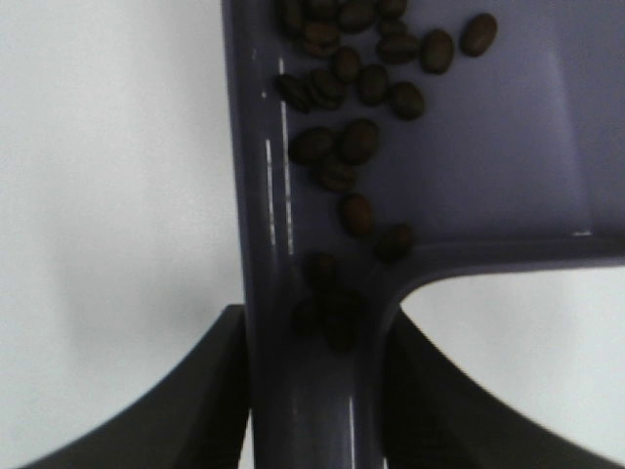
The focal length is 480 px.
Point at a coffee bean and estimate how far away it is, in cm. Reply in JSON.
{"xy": [395, 49], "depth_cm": 14.5}
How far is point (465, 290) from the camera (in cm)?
17.3
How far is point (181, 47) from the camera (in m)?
0.161
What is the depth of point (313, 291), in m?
0.145
